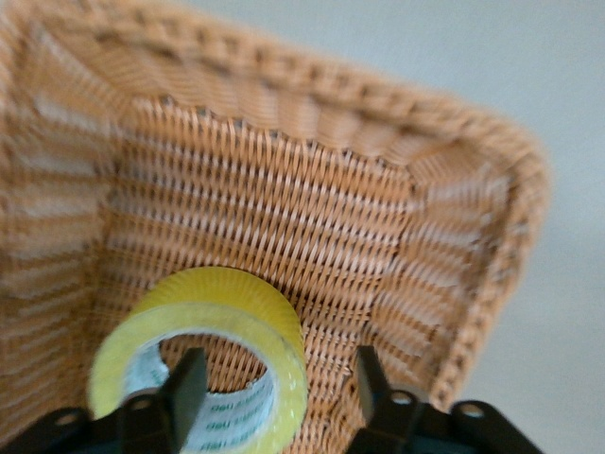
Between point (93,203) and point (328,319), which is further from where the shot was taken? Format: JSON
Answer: {"result": "point (328,319)"}
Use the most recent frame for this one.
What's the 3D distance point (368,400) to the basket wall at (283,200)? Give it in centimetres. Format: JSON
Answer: {"result_cm": 12.2}
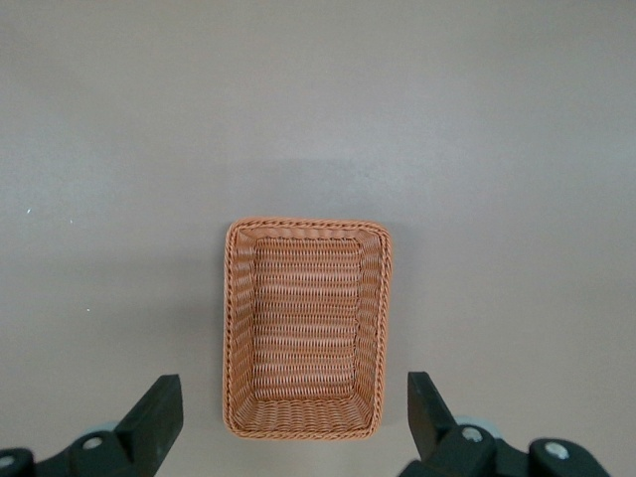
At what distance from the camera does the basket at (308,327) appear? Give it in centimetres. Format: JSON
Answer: {"result_cm": 63.0}
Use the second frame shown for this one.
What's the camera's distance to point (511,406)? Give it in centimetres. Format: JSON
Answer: {"result_cm": 65.4}
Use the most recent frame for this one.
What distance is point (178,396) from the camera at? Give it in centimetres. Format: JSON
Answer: {"result_cm": 14.6}
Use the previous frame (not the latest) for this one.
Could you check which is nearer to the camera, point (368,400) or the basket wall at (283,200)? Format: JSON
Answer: {"result": "point (368,400)"}
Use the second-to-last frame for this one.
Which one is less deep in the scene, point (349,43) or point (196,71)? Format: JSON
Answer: {"result": "point (196,71)"}
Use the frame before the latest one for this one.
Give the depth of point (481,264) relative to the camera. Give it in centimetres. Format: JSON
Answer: {"result_cm": 17.5}
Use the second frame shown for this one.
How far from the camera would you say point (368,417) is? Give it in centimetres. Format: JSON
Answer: {"result_cm": 60.4}
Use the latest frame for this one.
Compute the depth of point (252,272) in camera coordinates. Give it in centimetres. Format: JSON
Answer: {"result_cm": 61.7}
